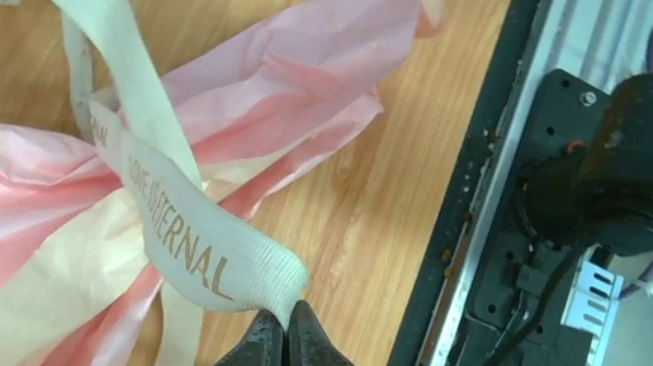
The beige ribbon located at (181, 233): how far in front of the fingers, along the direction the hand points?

The approach-axis offset between the TCP and the beige ribbon located at (181, 233) is 0.023 m.

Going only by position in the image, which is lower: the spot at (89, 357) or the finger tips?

The spot at (89, 357) is lower in the image.

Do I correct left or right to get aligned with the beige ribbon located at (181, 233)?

To line up with the beige ribbon located at (181, 233), the gripper must shift left.

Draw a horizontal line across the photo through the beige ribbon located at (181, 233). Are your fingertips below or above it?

In the photo, the fingertips are below the beige ribbon located at (181, 233).

